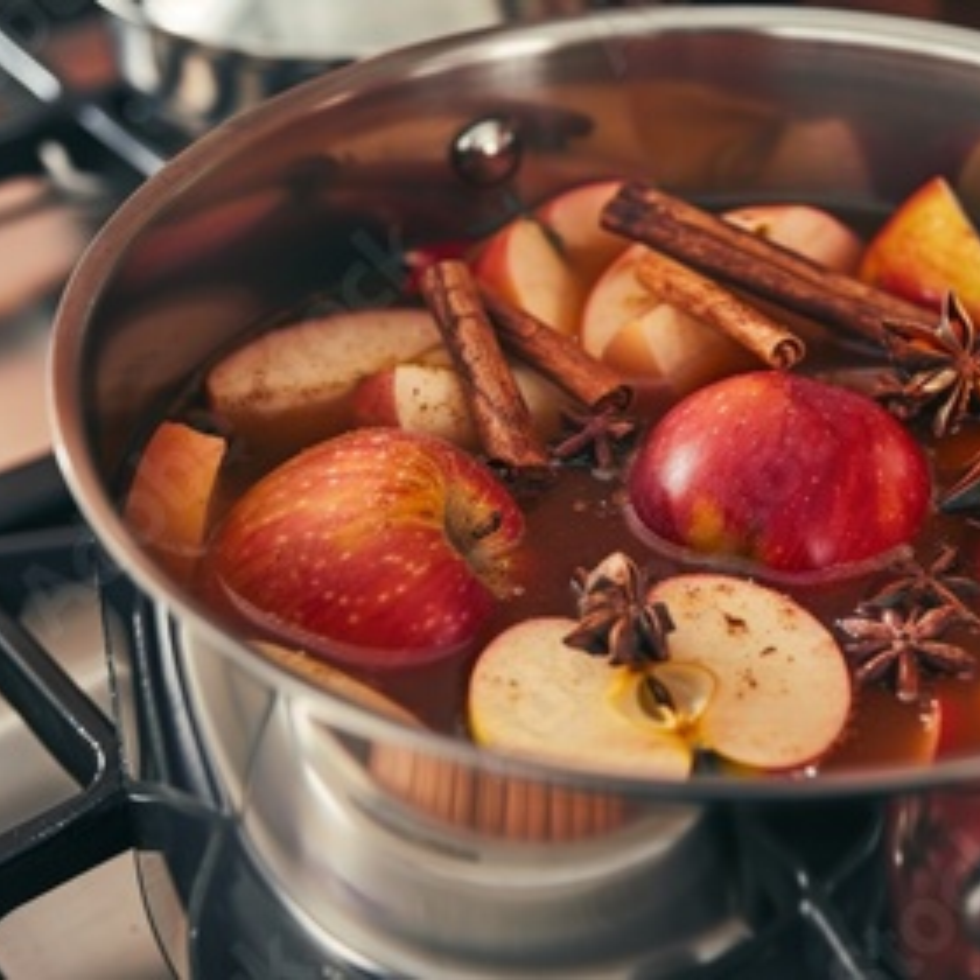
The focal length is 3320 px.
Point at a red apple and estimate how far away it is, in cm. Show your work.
Position in the image: (708, 677)
Edge pixels: (470, 705), (848, 673)
Span in pixels = √((848 − 470)² + (705 − 673)²) = 379 px
Real span ≈ 7.2 cm
Distance = focal length × real span ÷ span in pixels = 3320 × 7.2 ÷ 379 = 63.1 cm
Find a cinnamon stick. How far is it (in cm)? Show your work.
Position in the image: (754, 260)
Edge pixels: (610, 201), (925, 320)
Span in pixels = √((925 − 610)² + (320 − 201)²) = 337 px
Real span ≈ 7.5 cm
Distance = focal length × real span ÷ span in pixels = 3320 × 7.5 ÷ 337 = 73.9 cm
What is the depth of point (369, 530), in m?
0.650
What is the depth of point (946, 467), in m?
0.701
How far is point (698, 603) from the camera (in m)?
0.646
